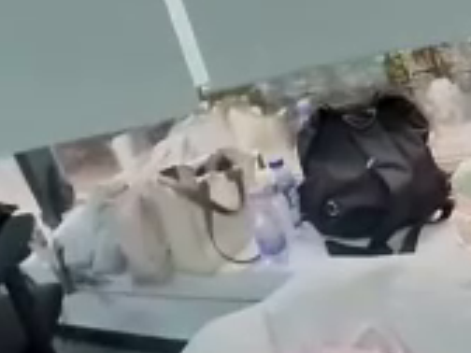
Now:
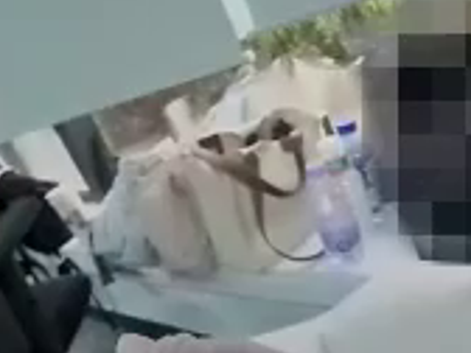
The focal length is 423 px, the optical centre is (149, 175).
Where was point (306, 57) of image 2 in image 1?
[239, 106]
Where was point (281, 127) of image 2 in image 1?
[224, 162]
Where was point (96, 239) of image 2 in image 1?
[67, 252]
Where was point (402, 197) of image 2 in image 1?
[316, 215]
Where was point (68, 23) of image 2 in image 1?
[46, 66]
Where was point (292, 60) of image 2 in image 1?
[227, 108]
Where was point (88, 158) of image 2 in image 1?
[45, 184]
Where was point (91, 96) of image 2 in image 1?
[58, 130]
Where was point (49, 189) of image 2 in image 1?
[11, 210]
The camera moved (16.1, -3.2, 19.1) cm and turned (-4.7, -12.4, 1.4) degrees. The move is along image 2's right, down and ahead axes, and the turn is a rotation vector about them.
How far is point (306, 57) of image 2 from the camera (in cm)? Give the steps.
Same point in image 1: (239, 106)
Lens distortion: too large to triangulate
Depth ≈ 113.0 cm
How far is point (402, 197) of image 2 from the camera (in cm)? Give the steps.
Same point in image 1: (316, 215)
Lens distortion: too large to triangulate
Depth ≈ 65.9 cm
